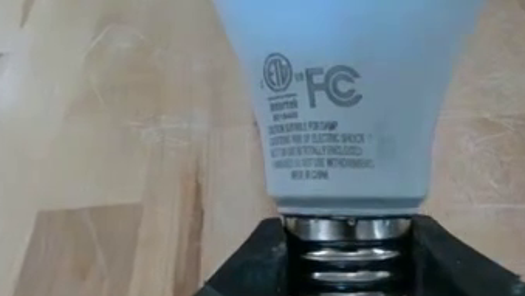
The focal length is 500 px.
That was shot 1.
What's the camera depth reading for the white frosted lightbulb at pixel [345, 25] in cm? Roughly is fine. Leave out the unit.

8

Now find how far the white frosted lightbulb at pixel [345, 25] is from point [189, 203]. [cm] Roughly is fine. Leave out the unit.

12

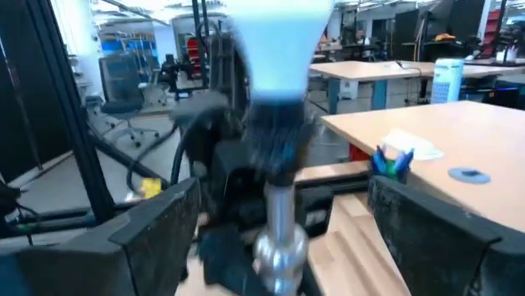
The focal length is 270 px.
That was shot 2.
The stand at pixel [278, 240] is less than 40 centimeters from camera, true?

yep

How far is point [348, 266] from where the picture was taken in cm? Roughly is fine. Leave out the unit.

47

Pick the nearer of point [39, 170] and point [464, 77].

point [464, 77]

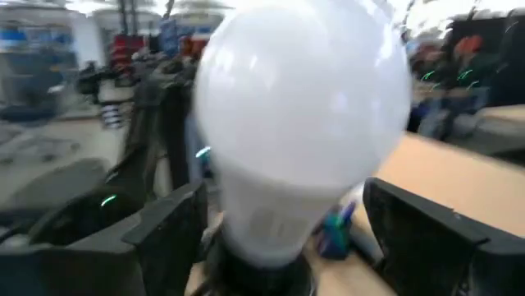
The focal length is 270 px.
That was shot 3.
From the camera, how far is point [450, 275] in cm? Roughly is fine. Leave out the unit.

6

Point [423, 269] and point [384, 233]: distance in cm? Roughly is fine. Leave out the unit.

2

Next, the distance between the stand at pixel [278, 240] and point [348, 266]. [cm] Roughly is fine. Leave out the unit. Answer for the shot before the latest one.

36

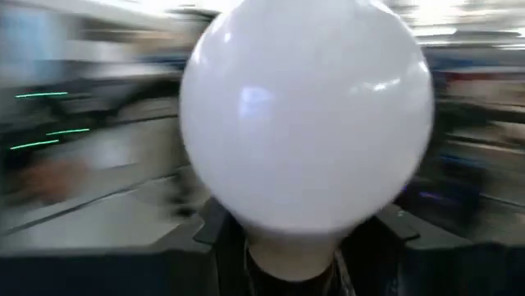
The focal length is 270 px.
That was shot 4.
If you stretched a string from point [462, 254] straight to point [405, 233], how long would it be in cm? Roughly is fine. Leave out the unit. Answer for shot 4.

2

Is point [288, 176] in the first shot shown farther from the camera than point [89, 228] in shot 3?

nope

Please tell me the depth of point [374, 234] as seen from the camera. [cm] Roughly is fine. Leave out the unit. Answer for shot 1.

10

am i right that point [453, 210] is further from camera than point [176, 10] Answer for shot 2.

nope

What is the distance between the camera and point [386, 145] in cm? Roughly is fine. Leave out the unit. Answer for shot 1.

9

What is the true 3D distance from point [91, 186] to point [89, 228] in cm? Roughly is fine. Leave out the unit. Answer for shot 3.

3

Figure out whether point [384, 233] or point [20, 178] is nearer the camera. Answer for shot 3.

point [384, 233]

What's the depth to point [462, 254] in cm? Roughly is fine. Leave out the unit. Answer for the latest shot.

4

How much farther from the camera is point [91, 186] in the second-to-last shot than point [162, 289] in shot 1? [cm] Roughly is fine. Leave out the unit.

4

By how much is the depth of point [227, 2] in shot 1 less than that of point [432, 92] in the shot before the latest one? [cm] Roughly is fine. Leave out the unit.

265

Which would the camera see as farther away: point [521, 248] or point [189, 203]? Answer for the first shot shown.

point [189, 203]

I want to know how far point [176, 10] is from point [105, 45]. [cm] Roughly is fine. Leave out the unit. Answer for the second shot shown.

120

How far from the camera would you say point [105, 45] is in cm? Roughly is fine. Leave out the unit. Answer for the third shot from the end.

406

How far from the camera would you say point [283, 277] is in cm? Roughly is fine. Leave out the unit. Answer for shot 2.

17

